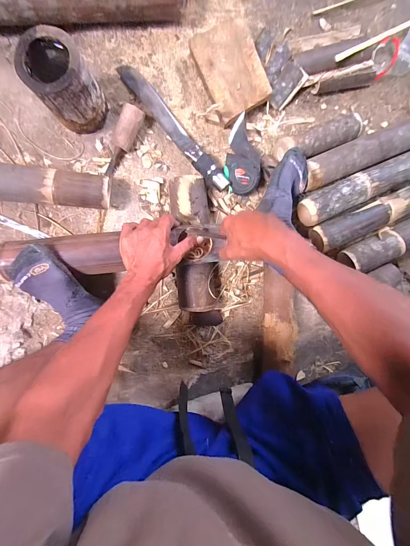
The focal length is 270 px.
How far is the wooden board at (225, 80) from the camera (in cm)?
53.1
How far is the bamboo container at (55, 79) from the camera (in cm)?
46.8
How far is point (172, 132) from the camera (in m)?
0.528
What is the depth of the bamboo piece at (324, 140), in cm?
58.8
